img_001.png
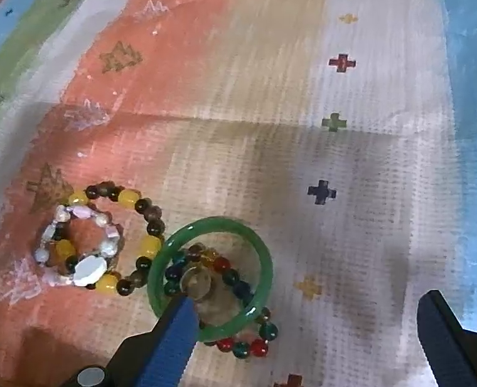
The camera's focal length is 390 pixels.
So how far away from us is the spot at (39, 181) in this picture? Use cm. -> 26.2
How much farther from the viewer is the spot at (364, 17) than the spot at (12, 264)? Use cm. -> 6.1
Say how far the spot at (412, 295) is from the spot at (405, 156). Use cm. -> 8.8
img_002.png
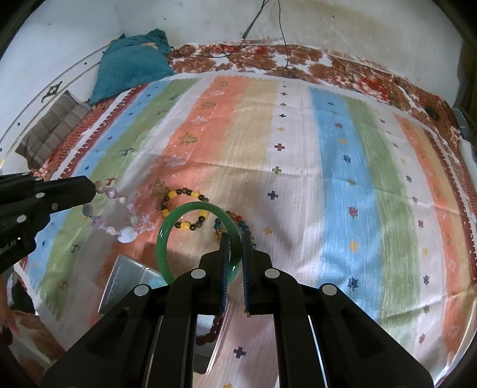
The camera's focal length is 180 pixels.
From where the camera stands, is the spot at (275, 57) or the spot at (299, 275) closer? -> spot at (299, 275)
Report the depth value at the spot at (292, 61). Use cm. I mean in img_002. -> 58.2
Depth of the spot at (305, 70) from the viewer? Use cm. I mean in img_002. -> 55.5
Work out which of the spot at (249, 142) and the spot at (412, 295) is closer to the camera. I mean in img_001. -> spot at (412, 295)
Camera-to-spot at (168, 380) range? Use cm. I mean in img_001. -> 9.3
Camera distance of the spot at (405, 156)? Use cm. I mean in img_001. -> 22.2
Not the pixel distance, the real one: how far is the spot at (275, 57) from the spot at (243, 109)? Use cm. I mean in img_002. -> 44.1
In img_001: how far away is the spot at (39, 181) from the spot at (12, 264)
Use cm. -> 6.3
